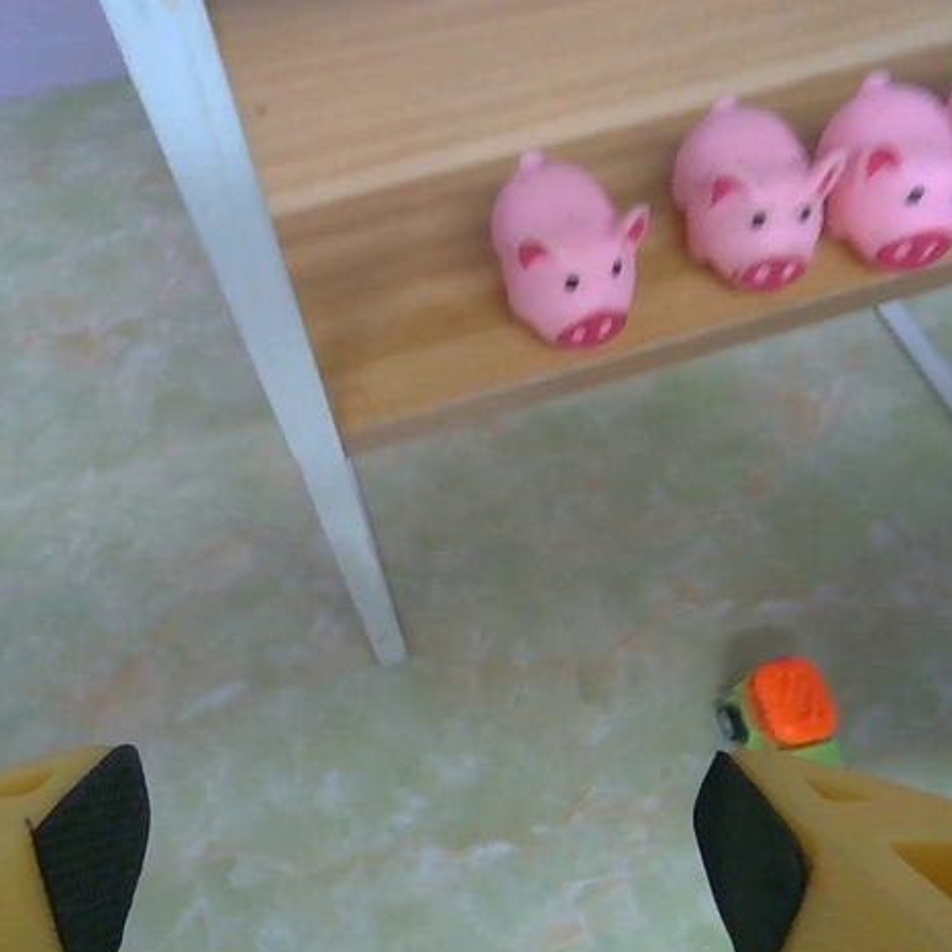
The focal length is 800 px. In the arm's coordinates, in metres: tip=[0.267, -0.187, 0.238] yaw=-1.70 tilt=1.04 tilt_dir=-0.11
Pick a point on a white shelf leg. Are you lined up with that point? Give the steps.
White shelf leg: pixel (164, 35)
Spot straight below the gripper: (453, 887)
Offset right in the image ≈ -0.031 m
Offset up in the image ≈ 0.077 m
Image right, in the arm's axes = (cos(yaw), sin(yaw)) = (cos(-1.70), sin(-1.70)) = (-0.129, -0.992)
Image up, in the arm's axes = (-sin(yaw), cos(yaw)) = (0.992, -0.129)
Move = offset right × image right + offset up × image up = -0.031 × (-0.129, -0.992) + 0.077 × (0.992, -0.129) = (0.080, 0.021) m
New position = tip + move = (0.267, -0.187) + (0.080, 0.021) = (0.347, -0.166) m
Distance to move = √(0.080² + 0.021²) = 0.083 m
Lined up (within 0.02 m)? 0.083 ≥ 0.02, so no
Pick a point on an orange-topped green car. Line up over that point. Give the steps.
Orange-topped green car: pixel (779, 708)
Spot straight below the gripper: (453, 887)
Offset right in the image ≈ 0.114 m
Offset up in the image ≈ 0.054 m
Image right, in the arm's axes = (cos(yaw), sin(yaw)) = (cos(-1.70), sin(-1.70)) = (-0.129, -0.992)
Image up, in the arm's axes = (-sin(yaw), cos(yaw)) = (0.992, -0.129)
Move = offset right × image right + offset up × image up = 0.114 × (-0.129, -0.992) + 0.054 × (0.992, -0.129) = (0.039, -0.120) m
New position = tip + move = (0.267, -0.187) + (0.039, -0.120) = (0.306, -0.307) m
Distance to move = √(0.039² + (-0.120)²) = 0.126 m
Lined up before the move (within 0.02 m)? 0.126 ≥ 0.02, so no
